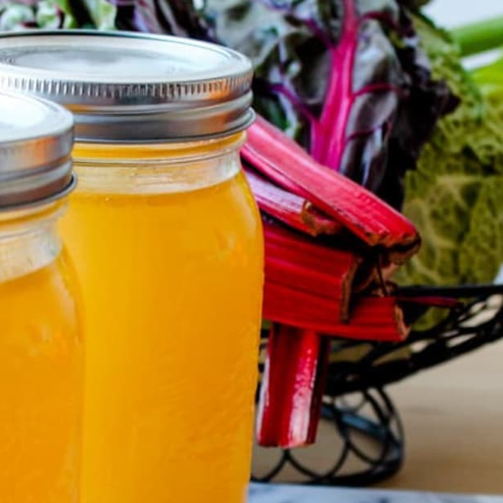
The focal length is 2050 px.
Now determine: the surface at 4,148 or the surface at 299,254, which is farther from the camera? The surface at 299,254.
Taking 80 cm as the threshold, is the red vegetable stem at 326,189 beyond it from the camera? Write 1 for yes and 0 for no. 0
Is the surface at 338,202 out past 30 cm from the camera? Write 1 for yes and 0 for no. 1
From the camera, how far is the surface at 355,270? 66 cm.
